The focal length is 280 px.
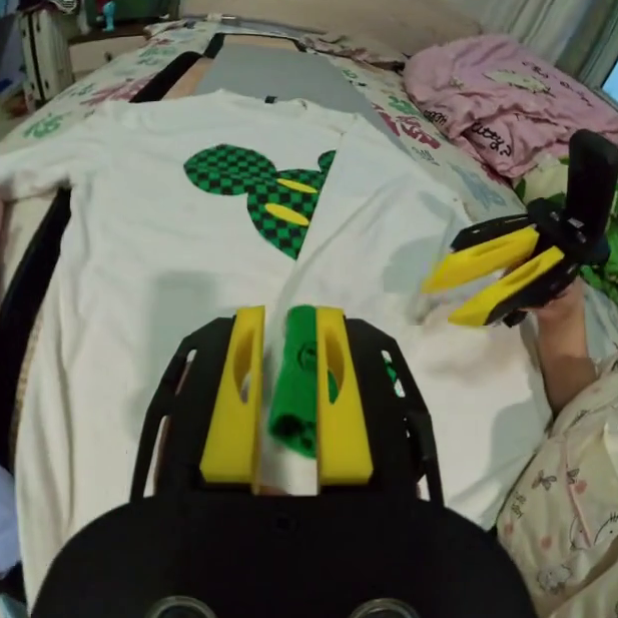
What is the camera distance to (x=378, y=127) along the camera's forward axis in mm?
680

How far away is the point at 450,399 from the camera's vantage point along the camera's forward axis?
30.4 centimetres

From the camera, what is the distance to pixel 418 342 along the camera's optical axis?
330 mm

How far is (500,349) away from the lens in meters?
0.368

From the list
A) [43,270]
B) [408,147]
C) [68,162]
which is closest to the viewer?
[43,270]

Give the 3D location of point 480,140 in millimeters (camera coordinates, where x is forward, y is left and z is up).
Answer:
(802, -628, 597)

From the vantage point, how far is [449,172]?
66.1cm

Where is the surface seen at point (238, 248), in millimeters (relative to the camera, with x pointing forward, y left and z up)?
(327, 84, 73)

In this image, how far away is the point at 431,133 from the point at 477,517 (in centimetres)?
104.2

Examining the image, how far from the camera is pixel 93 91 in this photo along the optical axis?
1.726 feet

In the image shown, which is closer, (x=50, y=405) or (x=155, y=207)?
(x=50, y=405)

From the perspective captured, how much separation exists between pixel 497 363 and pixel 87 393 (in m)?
0.498

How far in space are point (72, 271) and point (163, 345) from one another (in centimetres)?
14.8

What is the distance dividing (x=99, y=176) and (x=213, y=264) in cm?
25.9

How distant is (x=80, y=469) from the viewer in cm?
16.7

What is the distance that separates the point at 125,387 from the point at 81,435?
2.47 inches

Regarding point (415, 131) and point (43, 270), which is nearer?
point (43, 270)

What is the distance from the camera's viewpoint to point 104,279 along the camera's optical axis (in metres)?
0.257

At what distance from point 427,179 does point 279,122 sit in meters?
0.352

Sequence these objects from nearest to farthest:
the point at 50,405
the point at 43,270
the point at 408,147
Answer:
the point at 50,405
the point at 43,270
the point at 408,147

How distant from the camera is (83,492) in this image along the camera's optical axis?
0.520 feet

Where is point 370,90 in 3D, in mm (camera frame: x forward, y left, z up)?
(930, -264, 884)
